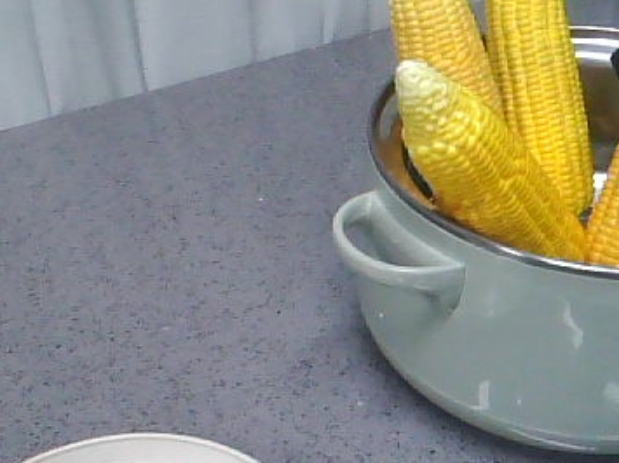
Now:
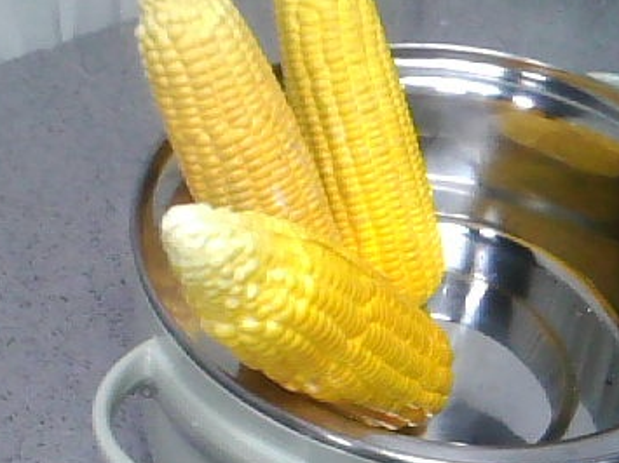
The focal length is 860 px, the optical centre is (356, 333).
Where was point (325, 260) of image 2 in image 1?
[491, 117]
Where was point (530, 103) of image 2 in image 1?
out of view
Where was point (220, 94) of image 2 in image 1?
[438, 34]
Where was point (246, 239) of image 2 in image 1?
[443, 86]
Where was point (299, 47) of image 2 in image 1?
[499, 16]
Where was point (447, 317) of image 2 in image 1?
hidden
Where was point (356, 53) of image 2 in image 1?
[541, 21]
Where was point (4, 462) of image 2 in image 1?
[257, 307]
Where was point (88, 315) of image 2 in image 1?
[322, 226]
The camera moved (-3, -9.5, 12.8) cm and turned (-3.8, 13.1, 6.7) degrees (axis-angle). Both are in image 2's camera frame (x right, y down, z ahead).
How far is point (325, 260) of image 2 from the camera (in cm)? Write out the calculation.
In image 1: (491, 117)
Lens distortion: small
With the camera's turn undone = (491, 117) rotated by (3.8, -13.1, -6.7) degrees = (264, 54)
Disparity in y = 54 - 260 = -206 px
Pixels from centre = 54 - 333 = -279 px
Depth = (focal length × move down - pixels from centre × move ahead) / disparity = (860 × (-9.5) - (-279) × 12.8) / (-206) = (-8170 - (-3571.2)) / (-206) = -4598.8 / (-206) = 22.3 cm
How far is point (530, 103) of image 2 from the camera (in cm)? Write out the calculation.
In image 1: out of view, so can't triangulate
Depth ≈ 39.8 cm
